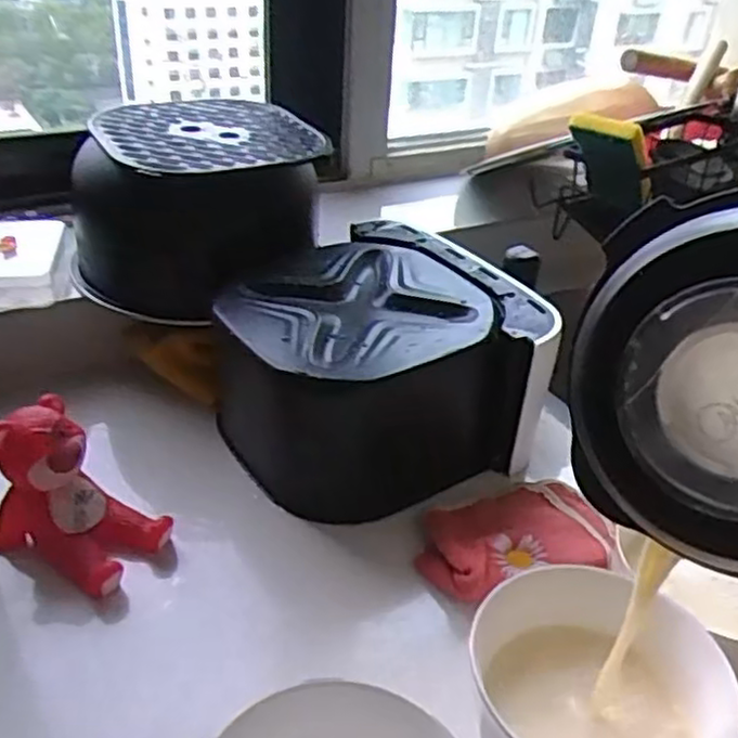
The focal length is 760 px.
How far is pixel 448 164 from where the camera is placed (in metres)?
0.971

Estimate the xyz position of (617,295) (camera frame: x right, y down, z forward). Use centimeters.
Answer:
(9.3, -2.8, 28.3)

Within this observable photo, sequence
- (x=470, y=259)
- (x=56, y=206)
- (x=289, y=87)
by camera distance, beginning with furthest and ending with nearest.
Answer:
(x=289, y=87) → (x=56, y=206) → (x=470, y=259)

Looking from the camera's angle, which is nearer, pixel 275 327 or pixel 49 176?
pixel 275 327

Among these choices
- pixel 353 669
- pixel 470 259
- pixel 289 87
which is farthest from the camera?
pixel 289 87

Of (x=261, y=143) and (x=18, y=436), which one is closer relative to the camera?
(x=18, y=436)

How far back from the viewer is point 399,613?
0.479 m

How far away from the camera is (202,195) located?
1.943 ft

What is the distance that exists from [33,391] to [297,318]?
277mm

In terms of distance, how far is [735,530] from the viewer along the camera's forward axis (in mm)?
252

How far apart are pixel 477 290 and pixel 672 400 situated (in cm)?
33.8

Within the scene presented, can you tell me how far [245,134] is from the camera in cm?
66.1

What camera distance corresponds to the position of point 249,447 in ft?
1.894

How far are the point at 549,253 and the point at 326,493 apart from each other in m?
0.448

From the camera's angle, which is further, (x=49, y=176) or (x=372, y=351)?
(x=49, y=176)

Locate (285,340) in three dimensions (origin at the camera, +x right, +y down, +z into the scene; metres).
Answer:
(-0.058, -0.020, 0.526)

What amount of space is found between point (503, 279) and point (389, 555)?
0.757 feet

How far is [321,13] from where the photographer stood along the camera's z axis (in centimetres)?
100.6

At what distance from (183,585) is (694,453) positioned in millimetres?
344

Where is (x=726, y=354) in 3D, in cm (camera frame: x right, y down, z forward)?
(11.7, -0.5, 24.8)

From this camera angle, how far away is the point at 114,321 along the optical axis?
67.0 centimetres

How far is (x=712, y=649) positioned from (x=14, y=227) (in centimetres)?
65.5

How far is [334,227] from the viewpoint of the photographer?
95.4cm
